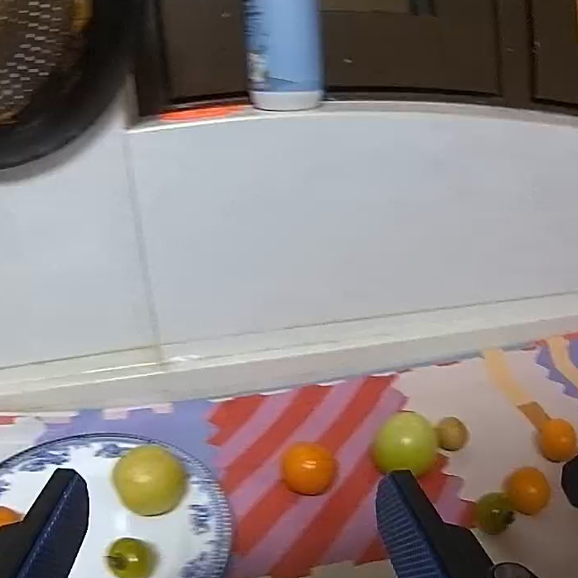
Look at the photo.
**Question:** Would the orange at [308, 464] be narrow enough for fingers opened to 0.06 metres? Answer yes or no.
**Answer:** Yes.

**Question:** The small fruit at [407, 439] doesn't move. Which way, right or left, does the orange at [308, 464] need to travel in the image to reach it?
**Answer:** right

